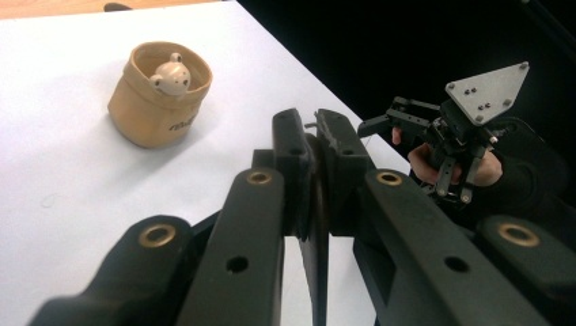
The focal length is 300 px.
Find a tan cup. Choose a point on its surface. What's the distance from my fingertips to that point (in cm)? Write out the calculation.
Where the fingertips would meet: pixel (301, 150), depth ~ 10.8 cm
Tan cup: pixel (152, 116), depth ~ 26.7 cm
Ahead = object depth - fingertip depth = 26.7 - 10.8 = 15.9 cm
Right of the fingertips ~ -12.8 cm
Down from the fingertips ~ -3.8 cm
Total distance = sqrt(ahead**2 + right**2 + down**2) = sqrt(15.9**2 + (-12.8)**2 + (-3.8)**2) = 20.8 cm
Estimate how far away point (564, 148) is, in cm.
109.6
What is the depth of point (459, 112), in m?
0.29
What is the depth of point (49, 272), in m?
0.20
